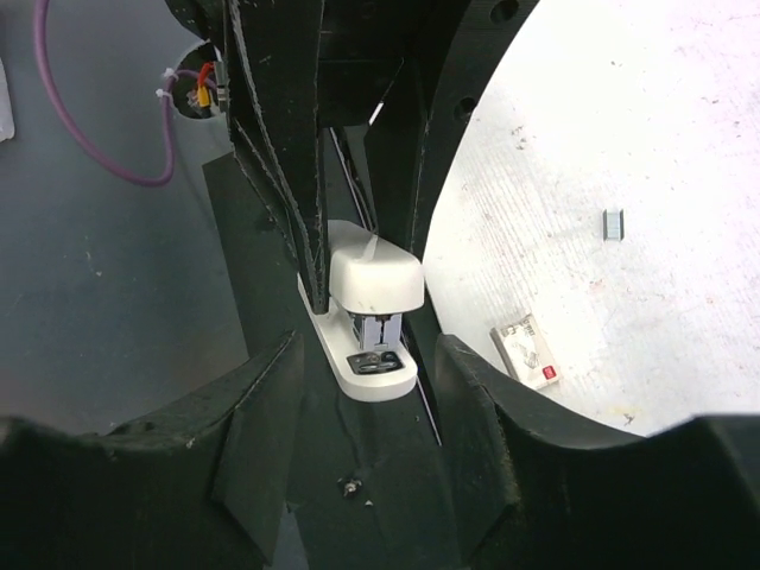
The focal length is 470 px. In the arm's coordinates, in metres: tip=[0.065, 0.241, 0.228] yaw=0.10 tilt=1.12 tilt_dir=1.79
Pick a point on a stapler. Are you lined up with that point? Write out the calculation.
Stapler: at (375, 278)
Where the gripper would land, going straight down: (378, 346)
Error right in the picture ≈ 0.003 m
Error up in the picture ≈ 0.021 m
Picture right, in the arm's axes = (cos(yaw), sin(yaw)) = (cos(0.10), sin(0.10)) = (0.995, 0.100)
Picture up, in the arm's axes = (-sin(yaw), cos(yaw)) = (-0.100, 0.995)
Move = error right · picture right + error up · picture up = 0.003 · (0.995, 0.100) + 0.021 · (-0.100, 0.995) = (0.001, 0.021) m
Goal = tip + move = (0.065, 0.241) + (0.001, 0.021) = (0.066, 0.262) m
Distance to move = √(0.001² + 0.021²) = 0.021 m
Lined up (within 0.02 m)? 0.021 ≥ 0.02, so no
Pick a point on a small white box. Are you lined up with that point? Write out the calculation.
Small white box: at (520, 343)
Where the gripper would land, going straight down: (378, 346)
Error right in the picture ≈ 0.060 m
Error up in the picture ≈ 0.021 m
Picture right, in the arm's axes = (cos(yaw), sin(yaw)) = (cos(0.10), sin(0.10)) = (0.995, 0.100)
Picture up, in the arm's axes = (-sin(yaw), cos(yaw)) = (-0.100, 0.995)
Move = error right · picture right + error up · picture up = 0.060 · (0.995, 0.100) + 0.021 · (-0.100, 0.995) = (0.058, 0.027) m
Goal = tip + move = (0.065, 0.241) + (0.058, 0.027) = (0.123, 0.268) m
Distance to move = √(0.058² + 0.027²) = 0.064 m
Lined up (within 0.02 m)? 0.064 ≥ 0.02, so no
